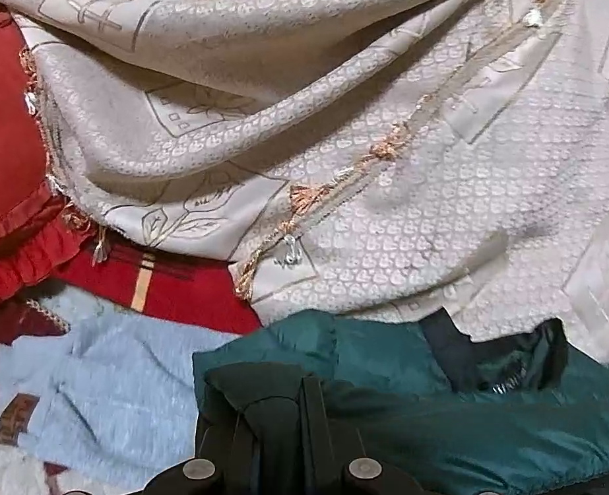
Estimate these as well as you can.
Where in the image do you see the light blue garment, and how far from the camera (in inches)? [125, 391], 10.8 inches
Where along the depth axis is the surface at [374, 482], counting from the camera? Roughly 2.7 inches.
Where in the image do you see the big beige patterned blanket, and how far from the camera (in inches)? [349, 74], 12.6 inches
